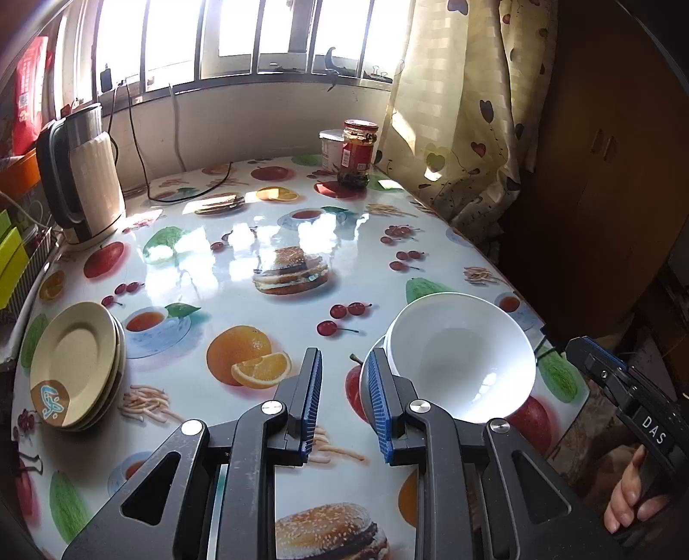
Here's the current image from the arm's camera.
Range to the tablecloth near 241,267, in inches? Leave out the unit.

12.1

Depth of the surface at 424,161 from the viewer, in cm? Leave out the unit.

58.1

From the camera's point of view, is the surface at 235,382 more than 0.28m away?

Nope.

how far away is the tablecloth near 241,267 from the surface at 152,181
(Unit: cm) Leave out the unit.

43.2

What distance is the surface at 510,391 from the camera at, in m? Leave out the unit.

0.143

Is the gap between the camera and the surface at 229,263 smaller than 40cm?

Yep.

